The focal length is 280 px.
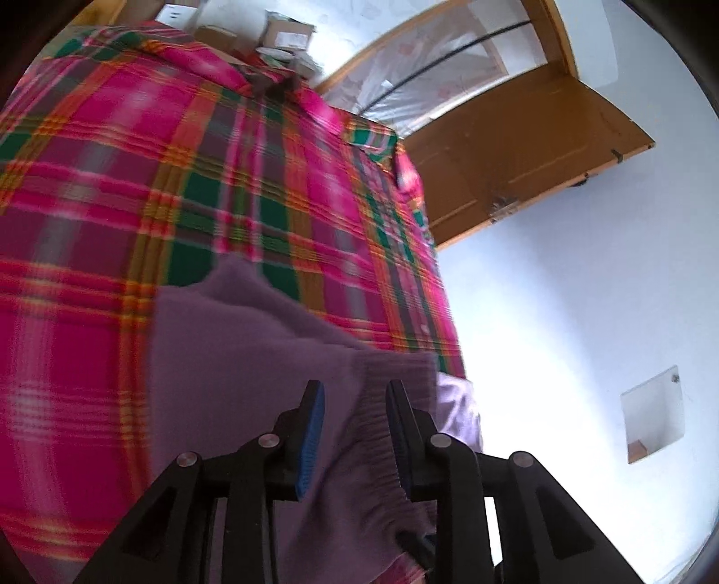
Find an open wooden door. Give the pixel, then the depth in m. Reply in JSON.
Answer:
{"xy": [516, 157], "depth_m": 1.078}

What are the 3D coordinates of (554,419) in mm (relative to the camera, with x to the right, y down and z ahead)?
(1034, 543, 1093)

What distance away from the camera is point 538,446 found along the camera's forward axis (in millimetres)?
1128

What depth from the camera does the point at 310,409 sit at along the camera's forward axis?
0.318ft

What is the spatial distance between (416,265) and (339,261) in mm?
216

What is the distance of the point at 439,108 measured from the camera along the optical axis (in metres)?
1.492

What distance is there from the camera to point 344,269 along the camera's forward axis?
0.298m

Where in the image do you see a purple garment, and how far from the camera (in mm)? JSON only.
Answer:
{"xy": [233, 359], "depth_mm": 133}

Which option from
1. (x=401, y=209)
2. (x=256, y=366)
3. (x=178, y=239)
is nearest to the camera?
(x=256, y=366)

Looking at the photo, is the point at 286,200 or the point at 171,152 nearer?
the point at 171,152

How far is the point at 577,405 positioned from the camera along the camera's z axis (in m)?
1.021

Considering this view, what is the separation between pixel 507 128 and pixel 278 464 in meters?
1.780

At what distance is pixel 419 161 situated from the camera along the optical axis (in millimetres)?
1553

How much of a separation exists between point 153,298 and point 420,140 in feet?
6.480

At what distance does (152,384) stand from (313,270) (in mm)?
180

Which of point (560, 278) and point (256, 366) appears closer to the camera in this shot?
point (256, 366)

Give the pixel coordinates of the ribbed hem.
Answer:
(395, 373)

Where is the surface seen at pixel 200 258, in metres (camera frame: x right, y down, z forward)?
(-0.111, -0.040, 0.171)

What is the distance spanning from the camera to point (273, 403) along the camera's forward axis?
0.137 m

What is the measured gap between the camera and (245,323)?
14.4 centimetres
